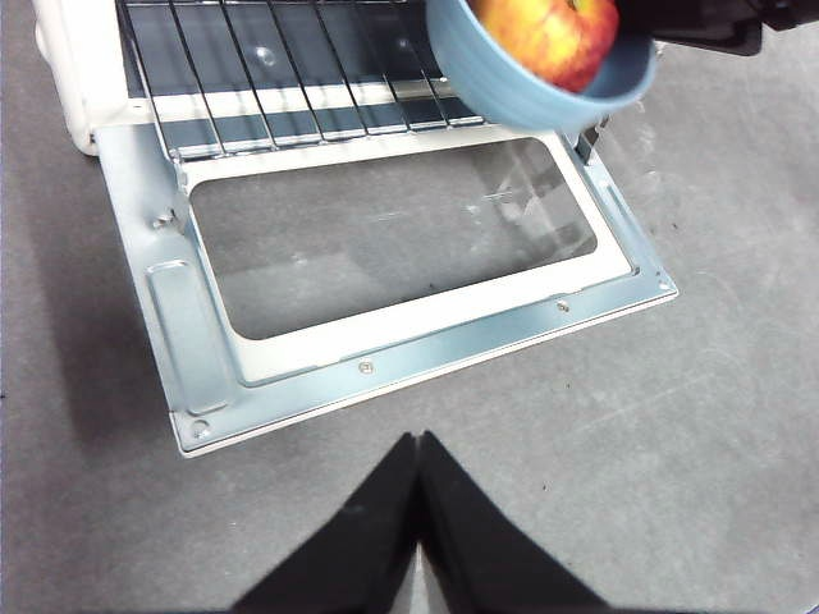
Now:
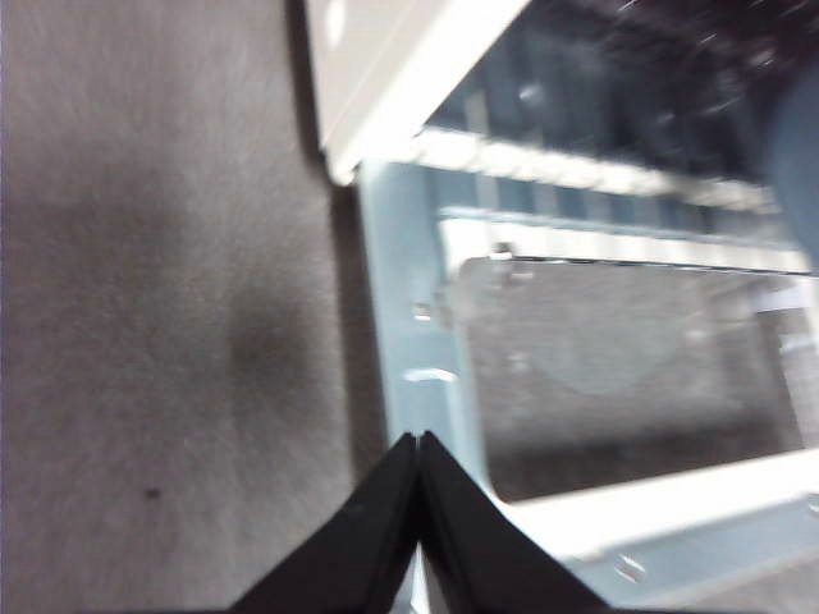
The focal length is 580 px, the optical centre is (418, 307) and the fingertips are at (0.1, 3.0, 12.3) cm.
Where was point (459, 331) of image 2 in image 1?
[189, 231]
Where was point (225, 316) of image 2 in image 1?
[35, 274]
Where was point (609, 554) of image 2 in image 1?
[346, 360]
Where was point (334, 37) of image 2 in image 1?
[47, 53]
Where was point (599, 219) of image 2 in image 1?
[323, 130]
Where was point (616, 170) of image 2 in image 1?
[339, 91]
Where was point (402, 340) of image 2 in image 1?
[142, 248]
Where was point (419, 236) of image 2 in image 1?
[153, 173]
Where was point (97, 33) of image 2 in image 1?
out of view
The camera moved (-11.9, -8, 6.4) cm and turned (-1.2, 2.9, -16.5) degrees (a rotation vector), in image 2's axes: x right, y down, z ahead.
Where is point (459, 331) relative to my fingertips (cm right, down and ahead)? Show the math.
In image 1: (189, 231)
Lens distortion: small
Corrected for the turn = (189, 231) rotated by (1.2, -2.9, 16.5) degrees = (188, 149)
Shift in x = 188 - 459 = -271 px
Pixels from centre = 188 - 418 = -230 px
Depth = (focal length · move right - pixels from centre · move ahead) / shift = (580 · (-11.9) - (-230) · 6.4) / (-271) = (-6902 - (-1472)) / (-271) = -5430 / (-271) = 20.0 cm
Right of the camera = (x - centre x) · depth / focal length = (459 - 418) · 20.0 / 580 = 1.4 cm
Down from the camera = (y - centre y) · depth / focal length = (331 - 307) · 20.0 / 580 = 0.8 cm
Offset = (right, down, depth) - fingertips = (1.4, 0.8, 20.0) - (0.1, 3.0, 12.3) = (1.3, -2.2, 7.7) cm
Between the fingers? no
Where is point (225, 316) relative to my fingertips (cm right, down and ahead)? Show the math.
In image 1: (35, 274)
Lens distortion: small
Corrected for the turn = (35, 274) rotated by (1.2, -2.9, 16.5) degrees = (19, 145)
Shift in x = 19 - 225 = -206 px
Pixels from centre = 19 - 418 = -399 px
Depth = (focal length · move right - pixels from centre · move ahead) / shift = (580 · (-11.9) - (-399) · 6.4) / (-206) = (-6902 - (-2553.6)) / (-206) = -4348.4 / (-206) = 21.1 cm
Right of the camera = (x - centre x) · depth / focal length = (225 - 418) · 21.1 / 580 = -7.0 cm
Down from the camera = (y - centre y) · depth / focal length = (316 - 307) · 21.1 / 580 = 0.3 cm
Offset = (right, down, depth) - fingertips = (-7.0, 0.3, 21.1) - (0.1, 3.0, 12.3) = (-7.1, -2.7, 8.8) cm
Between the fingers? no
